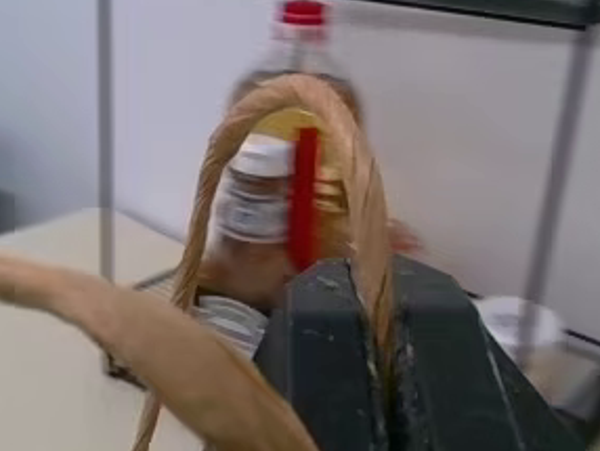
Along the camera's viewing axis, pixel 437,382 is 68 millimeters out.
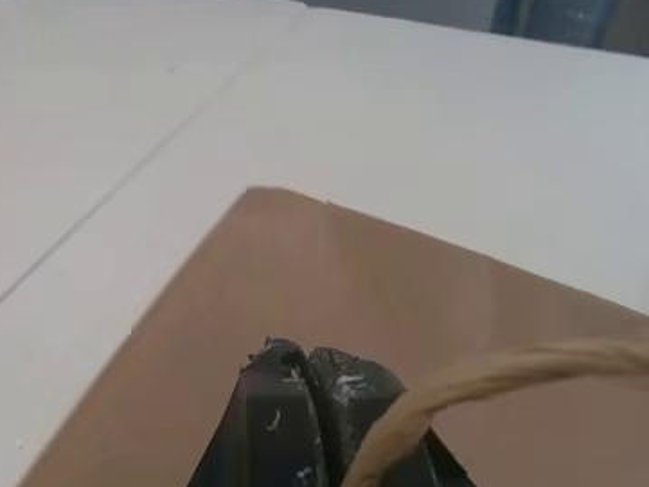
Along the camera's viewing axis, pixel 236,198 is 372 millimeters out.
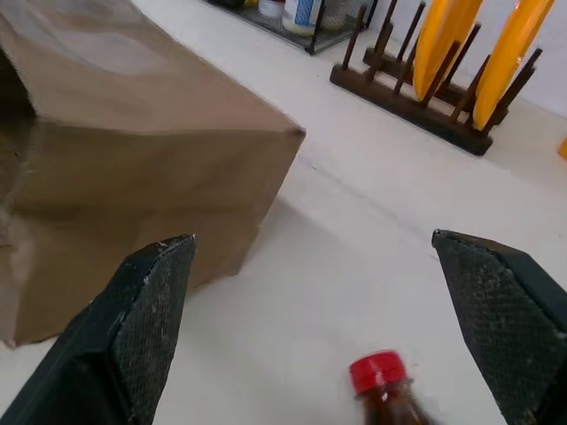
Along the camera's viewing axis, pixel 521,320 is 66 millimeters out.
